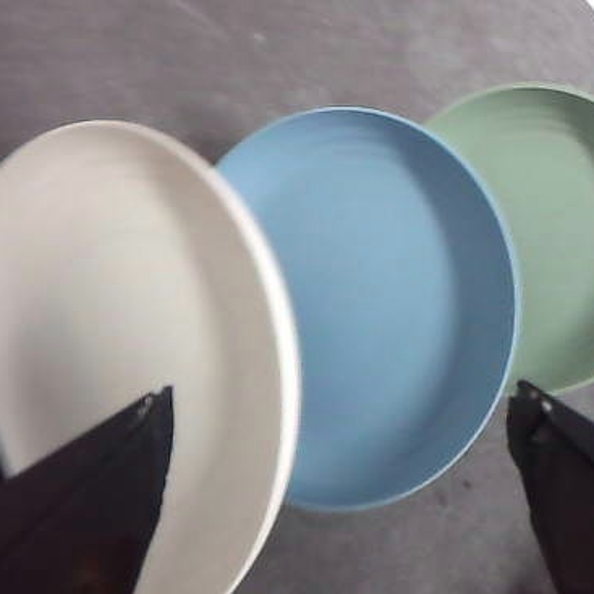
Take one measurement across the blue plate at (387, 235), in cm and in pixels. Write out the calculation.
Real span: about 19.1 cm
Opposite edges: (344, 109), (423, 484)
Span in pixels = sqrt((423 - 344)^2 + (484 - 109)^2) = 383 px
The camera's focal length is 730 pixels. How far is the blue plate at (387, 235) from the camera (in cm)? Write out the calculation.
Distance = focal length * real span / span in pixels = 730 * 19.1 / 383 = 36.4 cm
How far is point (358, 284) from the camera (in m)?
0.394
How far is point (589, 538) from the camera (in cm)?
10.2
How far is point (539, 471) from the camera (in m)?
0.118
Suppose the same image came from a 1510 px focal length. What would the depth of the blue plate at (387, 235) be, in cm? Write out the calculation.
Distance = focal length * real span / span in pixels = 1510 * 19.1 / 383 = 75.3 cm
